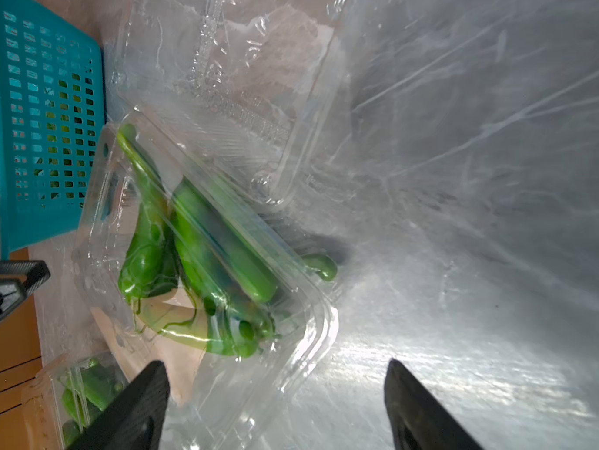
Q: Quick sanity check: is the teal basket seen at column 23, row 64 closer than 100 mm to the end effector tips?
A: No.
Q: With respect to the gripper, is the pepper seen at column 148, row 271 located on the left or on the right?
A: Left.
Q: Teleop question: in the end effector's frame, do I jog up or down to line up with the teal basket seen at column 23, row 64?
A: Up.
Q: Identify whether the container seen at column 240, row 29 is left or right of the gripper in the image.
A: Left.
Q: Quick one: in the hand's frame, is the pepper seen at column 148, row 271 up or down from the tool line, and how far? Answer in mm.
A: Down 36 mm.
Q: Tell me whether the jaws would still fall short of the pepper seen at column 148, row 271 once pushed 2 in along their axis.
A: Yes.
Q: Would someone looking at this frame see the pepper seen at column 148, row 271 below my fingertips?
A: No.
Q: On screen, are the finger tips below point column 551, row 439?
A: No.
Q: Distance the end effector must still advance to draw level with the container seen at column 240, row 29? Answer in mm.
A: 176 mm.
